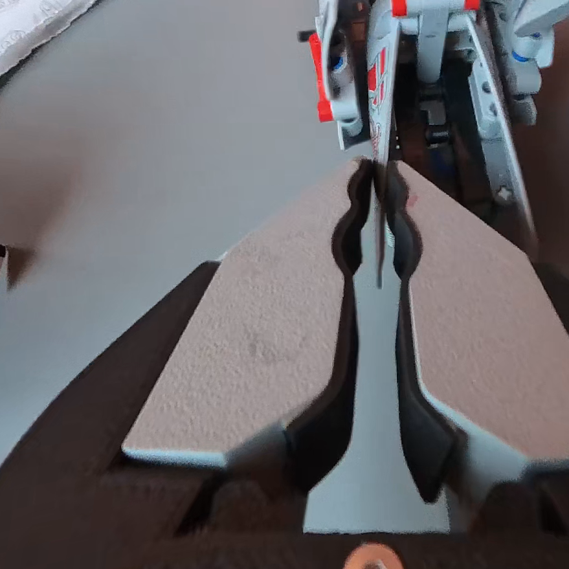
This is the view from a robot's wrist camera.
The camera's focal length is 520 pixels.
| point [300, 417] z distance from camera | 7 cm. |
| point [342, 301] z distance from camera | 9 cm. |
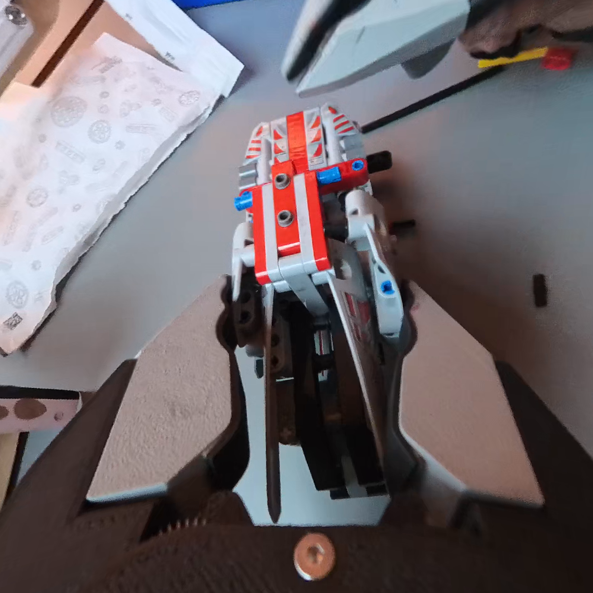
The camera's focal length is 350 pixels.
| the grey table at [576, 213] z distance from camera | 18 cm. |
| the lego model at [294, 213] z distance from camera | 12 cm. |
